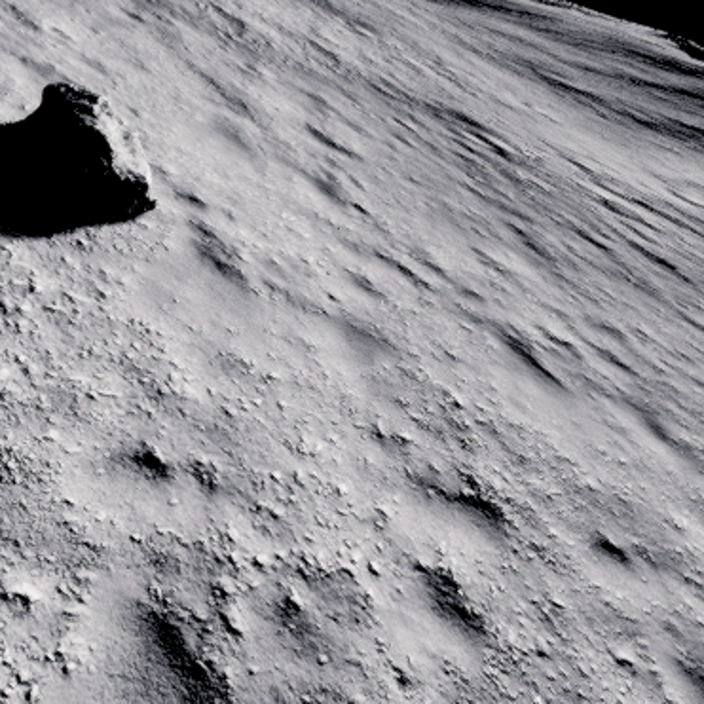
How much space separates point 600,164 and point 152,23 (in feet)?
55.3

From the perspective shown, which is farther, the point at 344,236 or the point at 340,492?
the point at 344,236

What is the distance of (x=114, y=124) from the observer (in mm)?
6699

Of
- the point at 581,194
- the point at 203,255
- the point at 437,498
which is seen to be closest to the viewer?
the point at 437,498

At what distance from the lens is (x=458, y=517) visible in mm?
5208

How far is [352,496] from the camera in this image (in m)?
4.87

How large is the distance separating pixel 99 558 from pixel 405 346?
13.4 feet

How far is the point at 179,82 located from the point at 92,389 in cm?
793

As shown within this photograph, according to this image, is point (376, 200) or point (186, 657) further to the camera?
point (376, 200)

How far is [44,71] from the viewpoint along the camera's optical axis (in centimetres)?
826

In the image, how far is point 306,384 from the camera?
5649 millimetres

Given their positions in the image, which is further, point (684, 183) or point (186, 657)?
point (684, 183)

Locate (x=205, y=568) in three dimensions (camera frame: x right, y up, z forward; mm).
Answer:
(-888, -1292, 3881)

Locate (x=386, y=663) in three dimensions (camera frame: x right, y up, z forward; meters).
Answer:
(0.21, -1.88, 3.96)

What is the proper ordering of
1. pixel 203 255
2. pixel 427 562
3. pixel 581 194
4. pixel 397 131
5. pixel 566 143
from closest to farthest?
1. pixel 427 562
2. pixel 203 255
3. pixel 397 131
4. pixel 581 194
5. pixel 566 143

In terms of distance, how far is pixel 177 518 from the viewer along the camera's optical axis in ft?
13.2

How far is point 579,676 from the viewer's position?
4519 mm

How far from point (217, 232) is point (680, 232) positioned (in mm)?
15845

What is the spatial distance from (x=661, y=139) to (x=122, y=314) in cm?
3451

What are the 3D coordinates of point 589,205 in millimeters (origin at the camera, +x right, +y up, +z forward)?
(6578, 4101, 16399)

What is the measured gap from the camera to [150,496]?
13.4 feet

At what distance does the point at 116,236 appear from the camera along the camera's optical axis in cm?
605

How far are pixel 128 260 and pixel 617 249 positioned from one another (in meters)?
11.8
